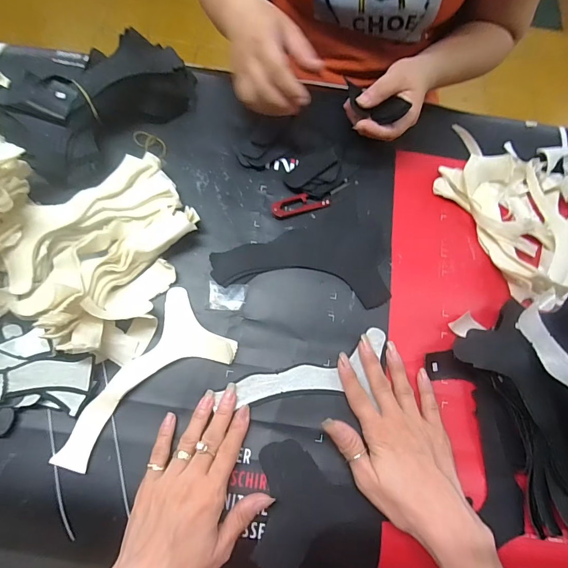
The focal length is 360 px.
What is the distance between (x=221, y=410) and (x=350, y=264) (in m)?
0.200

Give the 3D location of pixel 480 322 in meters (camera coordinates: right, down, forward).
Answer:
(0.214, 0.041, 0.394)

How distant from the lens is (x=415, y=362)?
37.2cm

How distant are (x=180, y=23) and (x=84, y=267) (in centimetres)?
165.1

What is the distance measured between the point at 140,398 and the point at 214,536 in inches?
5.31

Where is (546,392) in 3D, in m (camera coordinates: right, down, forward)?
(0.252, 0.104, 0.349)

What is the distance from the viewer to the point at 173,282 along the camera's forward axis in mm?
379

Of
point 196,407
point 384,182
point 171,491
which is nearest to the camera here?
point 171,491

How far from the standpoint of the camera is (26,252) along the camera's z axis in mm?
348

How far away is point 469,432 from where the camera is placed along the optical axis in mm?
361

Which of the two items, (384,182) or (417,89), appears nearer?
(417,89)

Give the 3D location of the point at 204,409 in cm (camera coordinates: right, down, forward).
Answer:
(-7.4, 11.7, 34.3)

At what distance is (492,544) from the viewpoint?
278 millimetres

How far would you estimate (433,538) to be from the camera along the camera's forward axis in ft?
0.907

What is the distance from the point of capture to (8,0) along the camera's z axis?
4.218ft

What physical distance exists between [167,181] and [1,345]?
0.739 ft

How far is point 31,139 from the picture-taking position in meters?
0.371

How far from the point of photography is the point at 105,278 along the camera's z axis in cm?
35.2

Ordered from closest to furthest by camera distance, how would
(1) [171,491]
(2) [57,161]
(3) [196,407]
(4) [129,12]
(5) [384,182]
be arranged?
(1) [171,491] → (3) [196,407] → (2) [57,161] → (5) [384,182] → (4) [129,12]

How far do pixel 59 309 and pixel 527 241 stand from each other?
49.1cm

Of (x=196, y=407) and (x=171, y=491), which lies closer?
(x=171, y=491)

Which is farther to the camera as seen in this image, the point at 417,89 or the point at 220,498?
the point at 417,89

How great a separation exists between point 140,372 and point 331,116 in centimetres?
36.6
